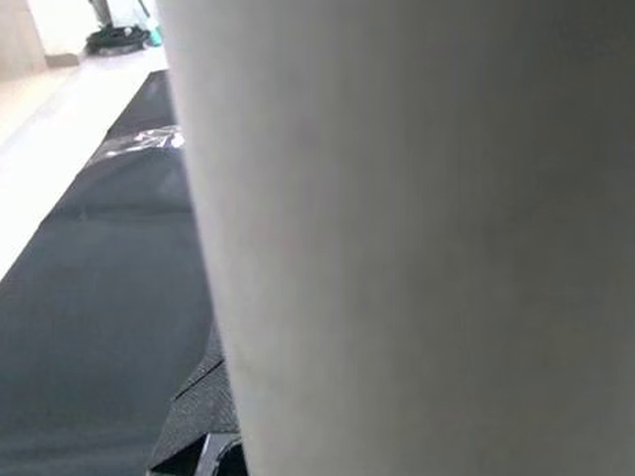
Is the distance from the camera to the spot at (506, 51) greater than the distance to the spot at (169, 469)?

Nope.

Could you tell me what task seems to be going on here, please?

The task isn't clear, because a large grey-beige surface close to the camera blocks most of the view.

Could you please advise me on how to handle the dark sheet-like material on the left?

Hold it gently by an edge and lift slowly, so that it doesn't crease or tear.

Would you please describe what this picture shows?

A large, blurry grey-beige surface fills most of the view, with a long dark sheet-like surface on the left, part of a black textured object at the bottom, and a bright floor with some dark and teal items in the background.

